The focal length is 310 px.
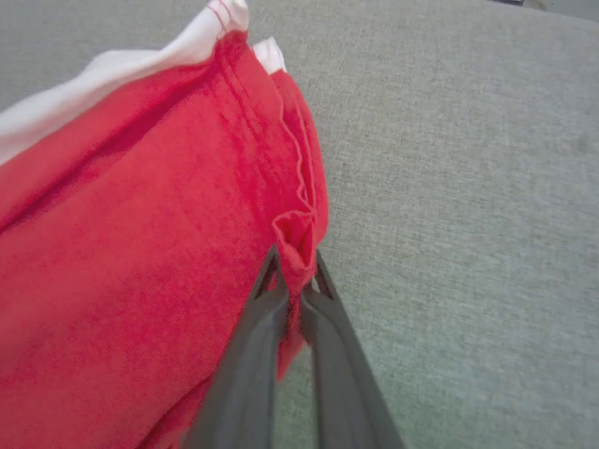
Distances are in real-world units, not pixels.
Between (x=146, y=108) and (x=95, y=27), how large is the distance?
0.373 ft

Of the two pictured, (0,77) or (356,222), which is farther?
(0,77)

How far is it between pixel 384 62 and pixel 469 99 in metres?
0.05

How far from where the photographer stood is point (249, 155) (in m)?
0.14

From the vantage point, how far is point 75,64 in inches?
7.27

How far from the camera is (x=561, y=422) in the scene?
0.11m

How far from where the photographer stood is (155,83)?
0.501 ft

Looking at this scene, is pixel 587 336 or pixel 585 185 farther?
pixel 585 185

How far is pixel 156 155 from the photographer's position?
14.3 cm

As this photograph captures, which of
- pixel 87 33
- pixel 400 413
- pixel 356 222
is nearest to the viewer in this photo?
pixel 400 413

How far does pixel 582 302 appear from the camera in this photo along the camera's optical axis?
0.13 meters

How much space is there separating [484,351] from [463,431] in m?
0.03

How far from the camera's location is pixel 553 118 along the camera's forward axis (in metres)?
0.17

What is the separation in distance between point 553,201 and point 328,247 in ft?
0.35

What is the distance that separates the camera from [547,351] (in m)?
0.12

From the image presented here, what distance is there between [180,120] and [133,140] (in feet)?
0.09

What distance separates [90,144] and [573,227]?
0.743 ft

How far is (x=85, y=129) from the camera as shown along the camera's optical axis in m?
0.14

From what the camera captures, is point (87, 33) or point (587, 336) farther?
point (87, 33)

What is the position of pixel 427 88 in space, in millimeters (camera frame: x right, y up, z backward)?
(71, 75, -173)

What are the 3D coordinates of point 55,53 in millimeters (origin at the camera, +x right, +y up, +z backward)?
(-161, 114, -190)

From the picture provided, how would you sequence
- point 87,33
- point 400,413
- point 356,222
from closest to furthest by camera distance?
point 400,413 < point 356,222 < point 87,33

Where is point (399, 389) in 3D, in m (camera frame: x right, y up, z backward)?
(0.037, -0.061, -0.116)
